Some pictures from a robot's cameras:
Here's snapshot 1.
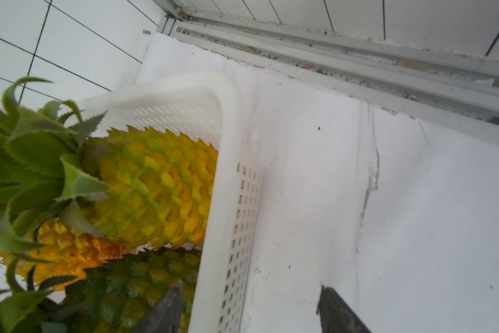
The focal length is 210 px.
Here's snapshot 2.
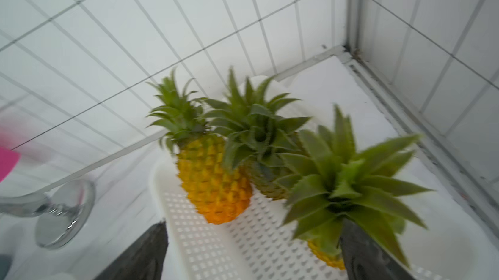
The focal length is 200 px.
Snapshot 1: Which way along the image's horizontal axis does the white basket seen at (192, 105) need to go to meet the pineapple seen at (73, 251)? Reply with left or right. left
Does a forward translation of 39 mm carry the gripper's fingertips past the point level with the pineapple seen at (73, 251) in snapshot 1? No
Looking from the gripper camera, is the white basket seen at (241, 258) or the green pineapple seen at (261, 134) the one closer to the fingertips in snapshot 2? green pineapple
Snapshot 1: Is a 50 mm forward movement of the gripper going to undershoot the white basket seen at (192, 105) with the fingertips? Yes
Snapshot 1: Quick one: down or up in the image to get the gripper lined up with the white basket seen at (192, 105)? up
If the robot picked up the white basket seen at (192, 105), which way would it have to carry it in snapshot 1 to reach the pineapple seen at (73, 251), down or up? down
